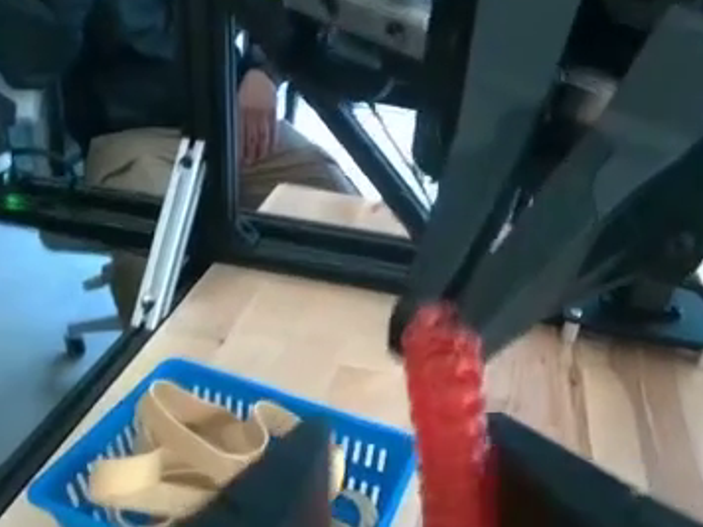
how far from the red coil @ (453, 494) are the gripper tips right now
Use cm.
1.9cm
